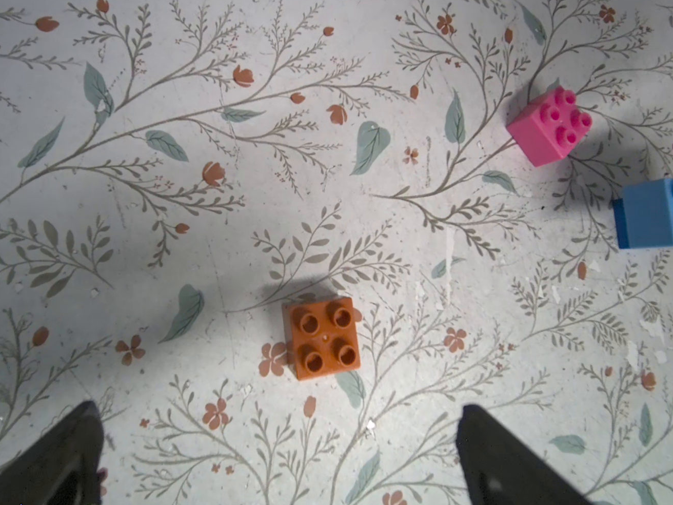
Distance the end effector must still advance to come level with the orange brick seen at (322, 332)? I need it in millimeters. Approximately 61 mm.
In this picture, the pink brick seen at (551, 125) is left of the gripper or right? Going by the photo, right.
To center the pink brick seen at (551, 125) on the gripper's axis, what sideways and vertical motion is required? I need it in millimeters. Go 153 mm right and 47 mm up.
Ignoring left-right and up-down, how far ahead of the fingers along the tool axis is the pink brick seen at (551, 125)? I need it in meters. About 0.143 m.
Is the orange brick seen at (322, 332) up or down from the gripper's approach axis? Move down.
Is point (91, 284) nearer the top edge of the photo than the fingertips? Yes.
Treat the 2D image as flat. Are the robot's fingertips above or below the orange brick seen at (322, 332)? The robot's fingertips appear below the orange brick seen at (322, 332) in the 2D image.
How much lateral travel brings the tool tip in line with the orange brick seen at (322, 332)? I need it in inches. About 0.6 in right, I think.
